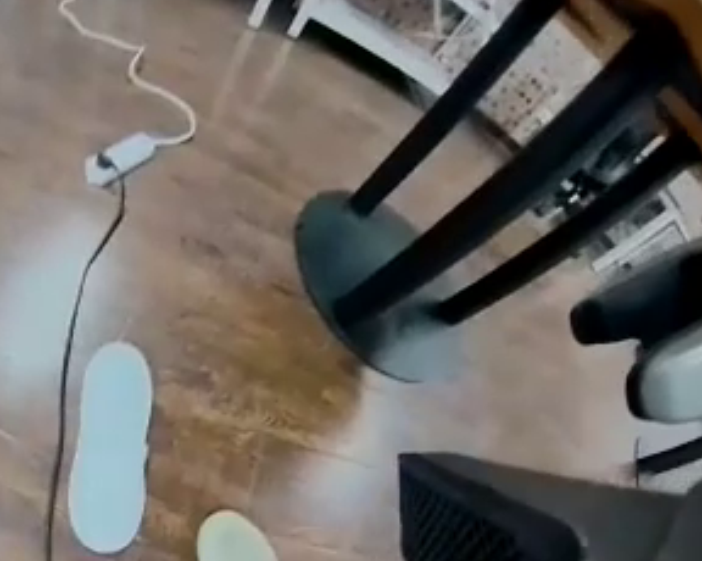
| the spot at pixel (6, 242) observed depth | 48.5 cm |
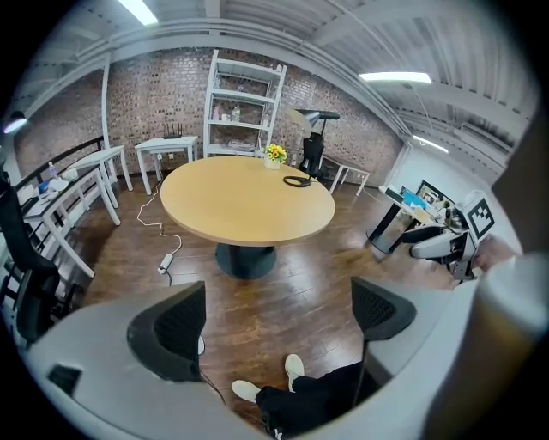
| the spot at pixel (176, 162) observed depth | 252.0 cm |
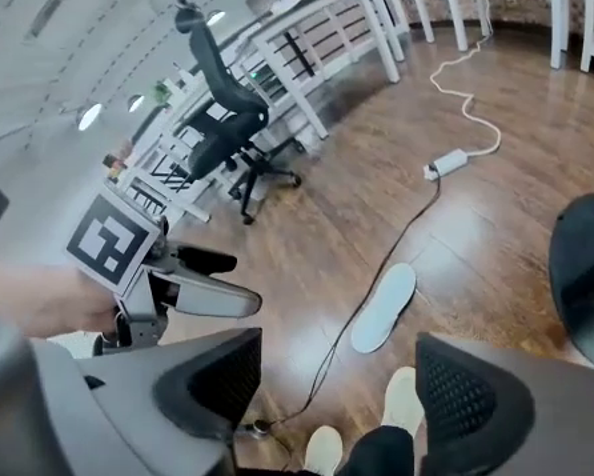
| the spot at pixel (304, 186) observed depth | 131.2 cm |
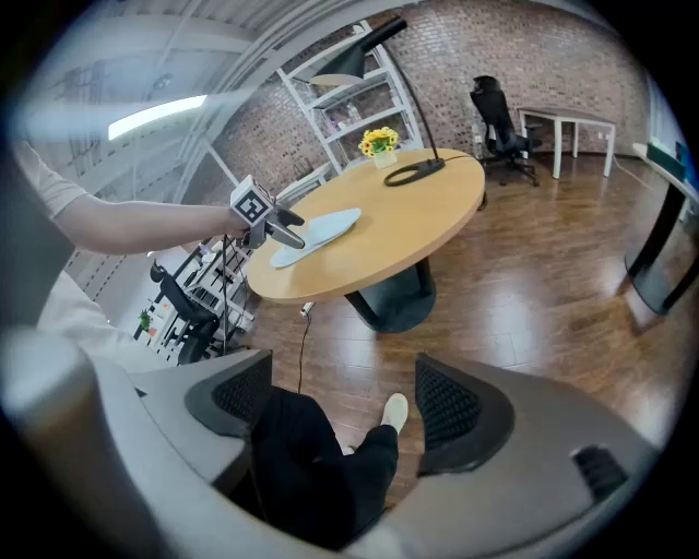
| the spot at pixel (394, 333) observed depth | 104.7 cm |
